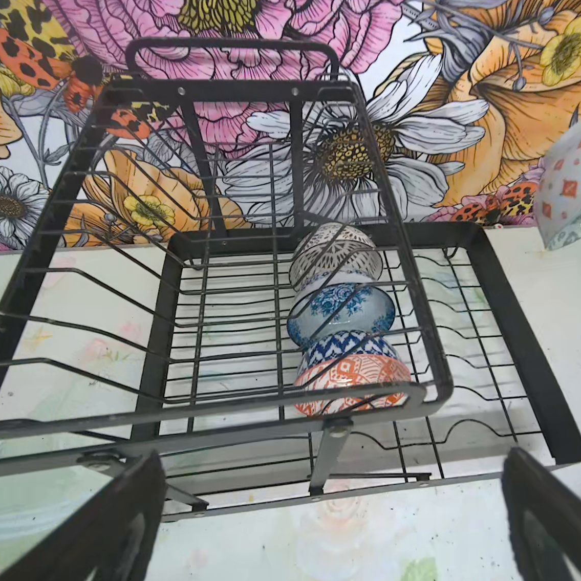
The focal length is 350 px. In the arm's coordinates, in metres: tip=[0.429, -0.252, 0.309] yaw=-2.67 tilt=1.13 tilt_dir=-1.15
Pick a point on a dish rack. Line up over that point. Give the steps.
Dish rack: at (158, 334)
Where the gripper would land: (304, 537)
Offset right in the image ~ -0.161 m
Offset up in the image ~ 0.163 m
Image right, in the arm's axes = (cos(yaw), sin(yaw)) = (cos(-2.67), sin(-2.67)) = (-0.891, -0.454)
Image up, in the arm's axes = (-sin(yaw), cos(yaw)) = (0.454, -0.891)
Move = offset right * image right + offset up * image up = -0.161 * (-0.891, -0.454) + 0.163 * (0.454, -0.891) = (0.217, -0.072) m
Target = tip + move = (0.429, -0.252) + (0.217, -0.072) = (0.646, -0.324) m
Distance to move = sqrt(0.217**2 + (-0.072)**2) = 0.229 m
Lined up before the move (within 0.02 m)? 0.229 >= 0.02, so no
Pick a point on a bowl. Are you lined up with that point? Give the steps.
Bowl: at (322, 302)
Where the gripper would land: (304, 537)
Offset right in the image ~ 0.009 m
Offset up in the image ~ 0.177 m
Image right, in the arm's axes = (cos(yaw), sin(yaw)) = (cos(-2.67), sin(-2.67)) = (-0.891, -0.454)
Image up, in the arm's axes = (-sin(yaw), cos(yaw)) = (0.454, -0.891)
Move = offset right * image right + offset up * image up = 0.009 * (-0.891, -0.454) + 0.177 * (0.454, -0.891) = (0.072, -0.162) m
Target = tip + move = (0.429, -0.252) + (0.072, -0.162) = (0.501, -0.414) m
Distance to move = sqrt(0.072**2 + (-0.162)**2) = 0.177 m
Lined up (within 0.02 m)? 0.177 >= 0.02, so no
